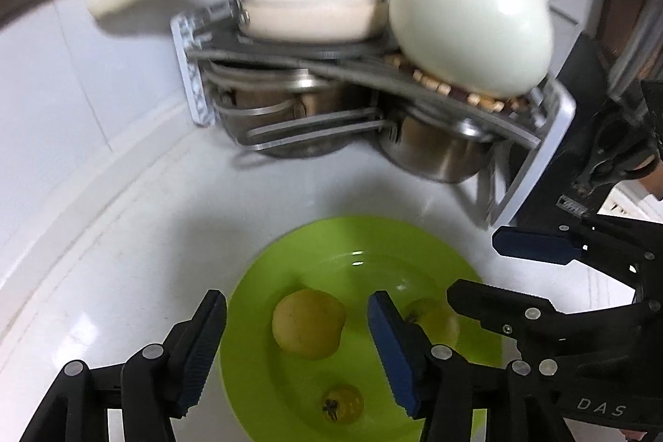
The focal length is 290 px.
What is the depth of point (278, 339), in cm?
17.6
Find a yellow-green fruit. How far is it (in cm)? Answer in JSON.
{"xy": [309, 319], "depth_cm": 16.9}
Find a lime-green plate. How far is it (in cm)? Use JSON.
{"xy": [348, 258], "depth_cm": 24.1}
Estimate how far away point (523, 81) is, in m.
0.154
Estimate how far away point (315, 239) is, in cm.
24.3
